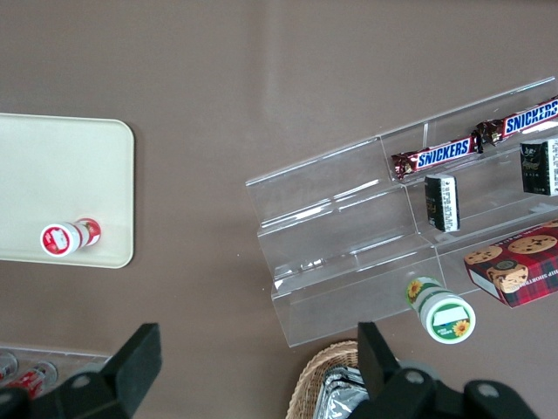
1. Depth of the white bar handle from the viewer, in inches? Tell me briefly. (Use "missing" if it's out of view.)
missing
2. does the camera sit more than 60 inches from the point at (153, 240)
no
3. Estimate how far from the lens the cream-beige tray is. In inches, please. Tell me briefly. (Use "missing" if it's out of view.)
The z-distance from the camera to the cream-beige tray is 24.0 inches.
